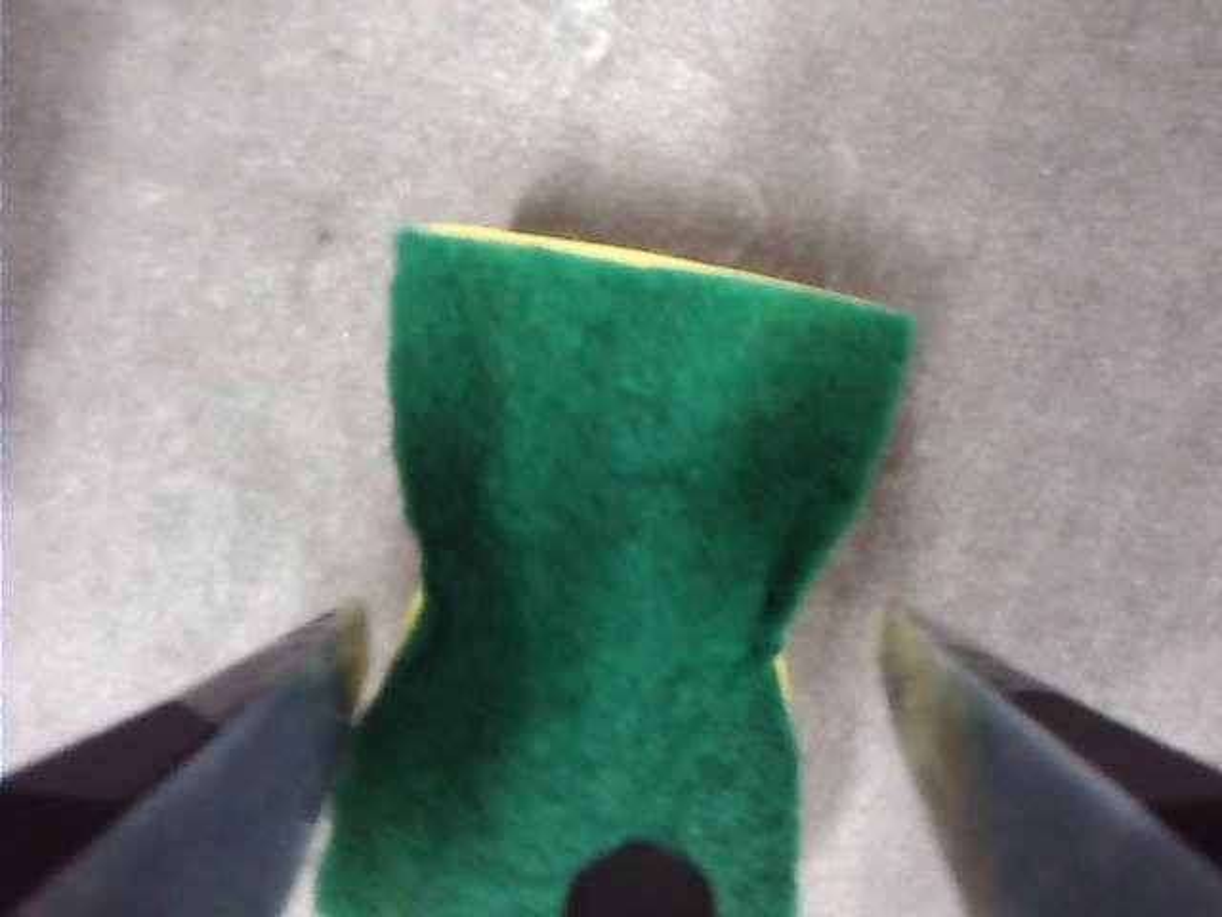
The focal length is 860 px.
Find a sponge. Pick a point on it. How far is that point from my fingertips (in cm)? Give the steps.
Where the fingertips would meet: at (625, 622), depth ≈ 13.4 cm
Sponge: at (631, 575), depth ≈ 11.2 cm
Forward = object depth - fingertip depth = 11.2 - 13.4 = -2.2 cm
Right of the fingertips ≈ 0.1 cm
Down from the fingertips ≈ -1.0 cm
Total distance = sqrt(forward^2 + right^2 + down^2) = sqrt((-2.2)^2 + 0.1^2 + (-1.0)^2) = 2.4 cm
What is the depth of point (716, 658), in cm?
11.4
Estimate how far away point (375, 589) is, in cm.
15.0
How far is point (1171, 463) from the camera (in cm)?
14.1
